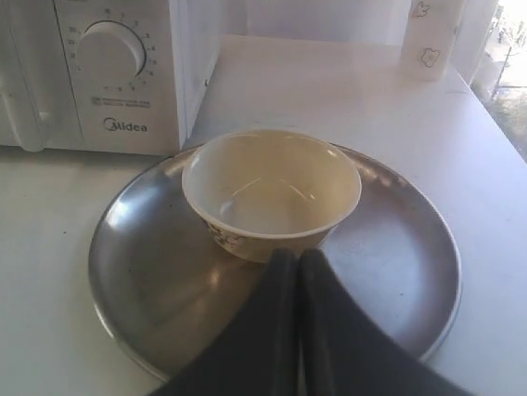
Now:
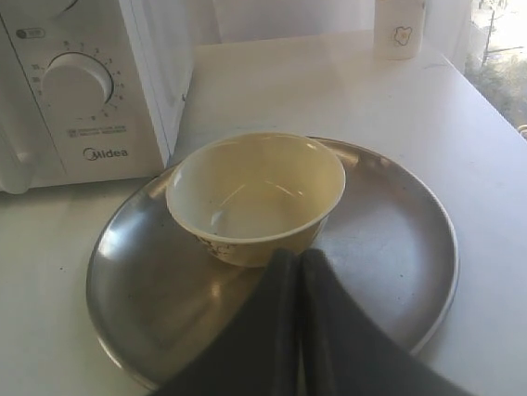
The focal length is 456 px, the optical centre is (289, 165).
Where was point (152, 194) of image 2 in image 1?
[167, 173]
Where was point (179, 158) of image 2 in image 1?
[196, 142]
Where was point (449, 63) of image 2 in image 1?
[471, 92]
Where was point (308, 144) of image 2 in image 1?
[329, 151]
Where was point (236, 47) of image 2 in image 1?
[262, 42]
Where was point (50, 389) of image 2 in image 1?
[41, 350]
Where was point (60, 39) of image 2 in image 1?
[103, 6]
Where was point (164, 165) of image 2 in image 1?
[180, 147]
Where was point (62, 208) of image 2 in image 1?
[73, 173]
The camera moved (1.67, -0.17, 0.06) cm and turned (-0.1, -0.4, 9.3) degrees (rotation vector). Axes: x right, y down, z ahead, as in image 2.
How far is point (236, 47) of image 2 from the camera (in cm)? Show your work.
Match in image 1: (262, 42)
Lens distortion: small
Without the rotation = (262, 42) rotated by (0.1, 0.4, -9.3) degrees = (246, 47)
Shift in x = 246 - 236 = 10 px
Pixels from centre = 246 - 289 = -43 px
Depth = (focal length × move right - pixels from centre × move ahead) / shift = (456 × 1.67 - (-43) × 0.06) / 10 = (761.52 - (-2.58)) / 10 = 764.1 / 10 = 76.4 cm
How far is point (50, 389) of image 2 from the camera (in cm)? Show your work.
Match in image 1: (41, 350)
Lens distortion: small
Without the rotation = (41, 350) rotated by (0.1, 0.4, -9.3) degrees = (78, 386)
Shift in x = 78 - 50 = 28 px
Pixels from centre = 78 - 289 = -211 px
Depth = (focal length × move right - pixels from centre × move ahead) / shift = (456 × 1.67 - (-211) × 0.06) / 28 = (761.52 - (-12.66)) / 28 = 774.18 / 28 = 27.6 cm
